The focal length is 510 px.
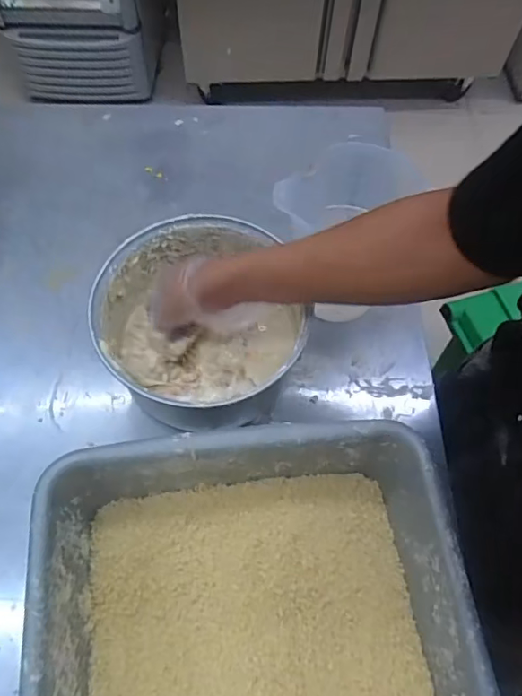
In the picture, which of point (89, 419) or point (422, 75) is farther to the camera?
point (422, 75)

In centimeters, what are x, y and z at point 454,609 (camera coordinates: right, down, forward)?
(14.9, 20.2, 39.4)

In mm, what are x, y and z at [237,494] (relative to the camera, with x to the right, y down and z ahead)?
(-23, 143, 491)

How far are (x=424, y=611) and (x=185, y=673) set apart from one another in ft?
0.713

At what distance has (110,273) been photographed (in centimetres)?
55.8

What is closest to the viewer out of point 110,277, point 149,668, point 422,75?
point 149,668

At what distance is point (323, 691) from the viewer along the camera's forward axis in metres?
0.436

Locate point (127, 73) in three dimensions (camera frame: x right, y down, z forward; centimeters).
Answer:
(-54.6, -112.3, 207.7)

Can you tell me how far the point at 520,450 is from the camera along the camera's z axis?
1.533 ft

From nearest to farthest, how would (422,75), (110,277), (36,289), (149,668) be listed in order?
(149,668)
(110,277)
(36,289)
(422,75)

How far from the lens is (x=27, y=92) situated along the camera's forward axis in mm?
2159

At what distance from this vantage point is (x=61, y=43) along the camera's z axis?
2.004 m

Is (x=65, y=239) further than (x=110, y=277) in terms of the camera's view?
Yes

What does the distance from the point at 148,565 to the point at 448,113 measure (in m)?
2.271

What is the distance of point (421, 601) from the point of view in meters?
0.437

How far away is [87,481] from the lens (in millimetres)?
454

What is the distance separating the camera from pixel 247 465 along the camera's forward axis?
1.527ft

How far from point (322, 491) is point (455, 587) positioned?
14.4 cm

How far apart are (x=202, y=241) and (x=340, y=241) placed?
0.224 metres

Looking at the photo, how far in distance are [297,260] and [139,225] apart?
15.07 inches

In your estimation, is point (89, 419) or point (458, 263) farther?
point (89, 419)

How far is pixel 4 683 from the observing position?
47.6 cm

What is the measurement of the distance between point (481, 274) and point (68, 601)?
1.380 ft
